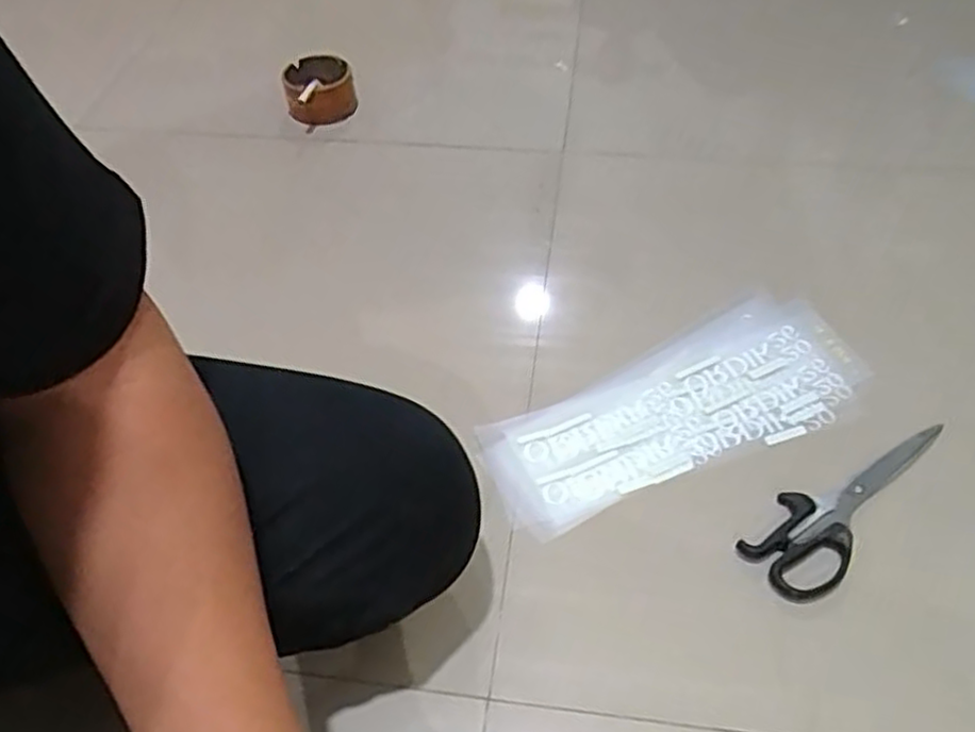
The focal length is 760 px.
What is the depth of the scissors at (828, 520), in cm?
55.5
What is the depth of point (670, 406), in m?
0.619
